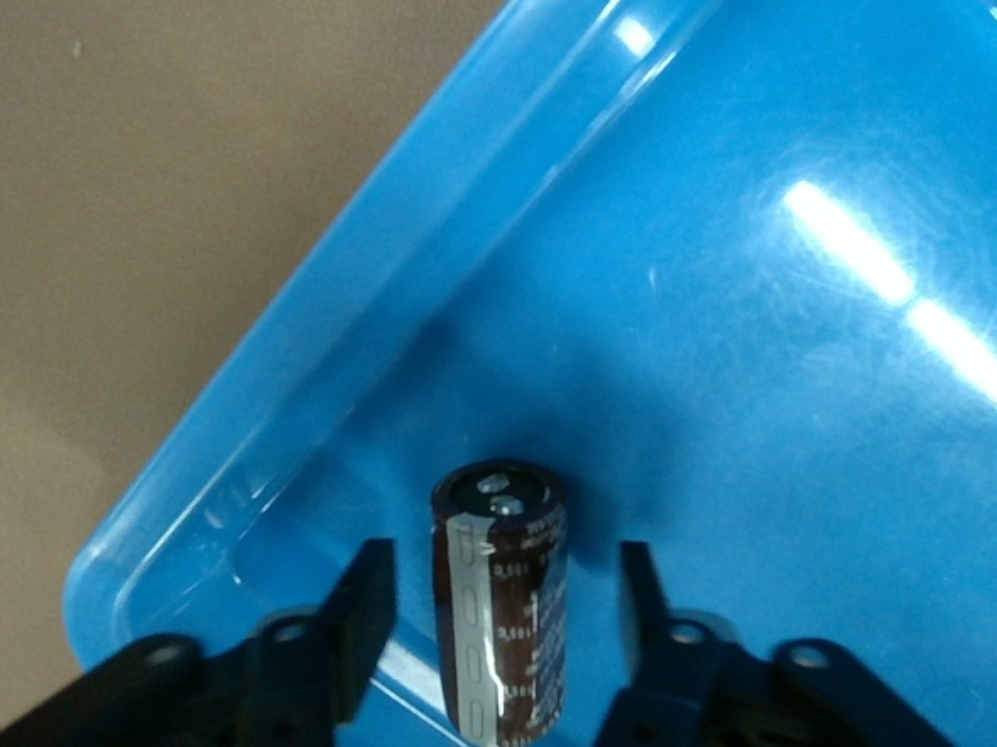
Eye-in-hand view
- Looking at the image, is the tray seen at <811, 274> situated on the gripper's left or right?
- Right.
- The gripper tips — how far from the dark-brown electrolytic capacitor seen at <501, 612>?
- 1.2in.
